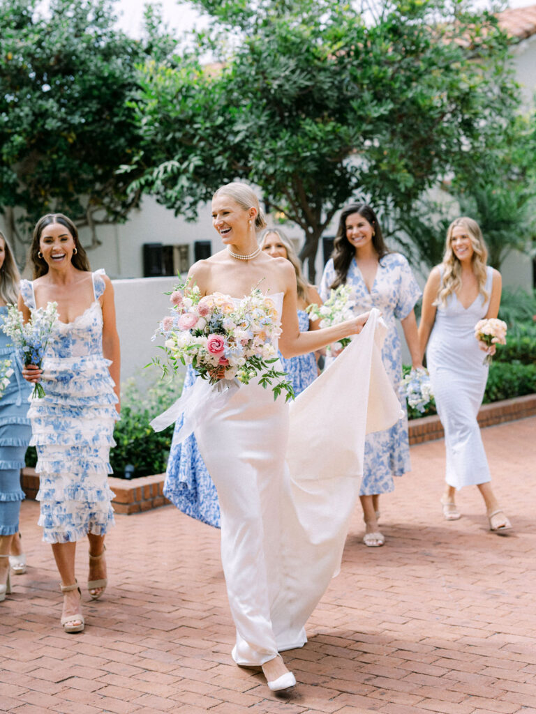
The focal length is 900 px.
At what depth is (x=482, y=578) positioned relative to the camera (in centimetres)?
589

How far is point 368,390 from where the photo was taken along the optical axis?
5.13 m

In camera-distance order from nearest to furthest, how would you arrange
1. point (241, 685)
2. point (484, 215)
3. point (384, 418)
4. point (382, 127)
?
point (241, 685) → point (384, 418) → point (382, 127) → point (484, 215)

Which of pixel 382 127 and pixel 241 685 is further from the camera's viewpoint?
pixel 382 127

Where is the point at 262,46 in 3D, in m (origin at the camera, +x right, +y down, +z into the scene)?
(-0.06, -3.83, 11.09)

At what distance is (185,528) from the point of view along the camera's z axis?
761 centimetres

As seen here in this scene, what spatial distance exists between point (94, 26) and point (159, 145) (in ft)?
8.63

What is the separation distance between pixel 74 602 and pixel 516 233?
1379 cm

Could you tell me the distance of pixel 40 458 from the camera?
5.45 metres

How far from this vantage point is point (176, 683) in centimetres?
439

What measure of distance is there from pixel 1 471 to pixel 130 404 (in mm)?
4250

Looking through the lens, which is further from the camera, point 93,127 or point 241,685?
point 93,127

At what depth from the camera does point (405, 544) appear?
22.3ft

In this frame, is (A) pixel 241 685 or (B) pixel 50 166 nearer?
(A) pixel 241 685

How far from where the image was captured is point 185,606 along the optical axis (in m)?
5.60

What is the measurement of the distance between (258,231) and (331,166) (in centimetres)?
751

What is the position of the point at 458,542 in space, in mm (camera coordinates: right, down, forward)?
(1437, 1395, 6777)

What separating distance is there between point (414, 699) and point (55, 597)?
2724 mm

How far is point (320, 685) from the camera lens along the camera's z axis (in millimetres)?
4309

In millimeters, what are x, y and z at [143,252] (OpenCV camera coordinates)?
(-2174, -1821, 15719)

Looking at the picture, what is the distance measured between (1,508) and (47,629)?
103cm

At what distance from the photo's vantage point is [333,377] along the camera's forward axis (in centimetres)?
504

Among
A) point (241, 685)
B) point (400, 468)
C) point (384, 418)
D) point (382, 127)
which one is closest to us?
point (241, 685)
